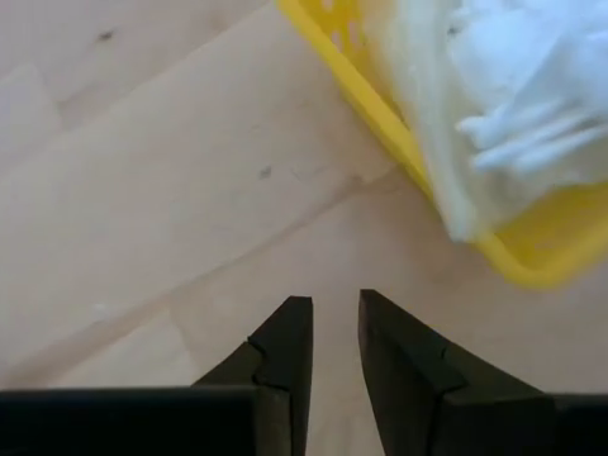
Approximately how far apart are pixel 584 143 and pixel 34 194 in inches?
8.38

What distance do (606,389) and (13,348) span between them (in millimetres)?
238

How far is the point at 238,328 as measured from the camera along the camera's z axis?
0.165m

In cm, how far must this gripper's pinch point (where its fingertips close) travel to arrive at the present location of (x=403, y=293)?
5.7

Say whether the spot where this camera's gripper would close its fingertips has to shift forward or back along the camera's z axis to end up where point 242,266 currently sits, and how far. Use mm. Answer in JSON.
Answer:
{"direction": "forward", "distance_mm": 59}

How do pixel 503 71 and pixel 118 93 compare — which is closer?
pixel 503 71

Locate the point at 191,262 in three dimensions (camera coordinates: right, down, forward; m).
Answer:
(-0.047, 0.015, 0.172)

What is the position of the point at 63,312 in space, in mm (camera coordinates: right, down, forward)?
(-107, 37, 178)

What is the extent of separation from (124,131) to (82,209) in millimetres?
41

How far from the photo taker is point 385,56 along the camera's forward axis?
119 mm

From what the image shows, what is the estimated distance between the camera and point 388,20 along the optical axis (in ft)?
0.386

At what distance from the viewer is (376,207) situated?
0.537ft

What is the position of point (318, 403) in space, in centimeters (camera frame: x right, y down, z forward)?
(0.5, 6.7, 15.6)

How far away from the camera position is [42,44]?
201mm

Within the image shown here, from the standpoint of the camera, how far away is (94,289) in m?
0.177

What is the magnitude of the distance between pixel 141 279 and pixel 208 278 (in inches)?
1.21

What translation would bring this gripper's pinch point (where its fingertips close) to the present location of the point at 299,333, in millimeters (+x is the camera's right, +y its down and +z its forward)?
(-8, 0, -31)

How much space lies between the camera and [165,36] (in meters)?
0.191

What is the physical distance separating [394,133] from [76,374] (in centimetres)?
16.3

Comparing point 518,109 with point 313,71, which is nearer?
point 518,109

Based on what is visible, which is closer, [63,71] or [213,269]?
[213,269]

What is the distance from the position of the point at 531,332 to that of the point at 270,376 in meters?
0.125

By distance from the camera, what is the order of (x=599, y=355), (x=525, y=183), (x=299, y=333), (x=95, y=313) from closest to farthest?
(x=299, y=333), (x=525, y=183), (x=599, y=355), (x=95, y=313)

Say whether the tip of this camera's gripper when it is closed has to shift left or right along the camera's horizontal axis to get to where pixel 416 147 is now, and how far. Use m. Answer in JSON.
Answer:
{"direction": "right", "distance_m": 0.022}

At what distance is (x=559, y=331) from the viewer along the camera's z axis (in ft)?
0.485

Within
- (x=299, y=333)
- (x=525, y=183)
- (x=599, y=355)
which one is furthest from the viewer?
(x=599, y=355)

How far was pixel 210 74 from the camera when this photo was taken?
18.4 cm
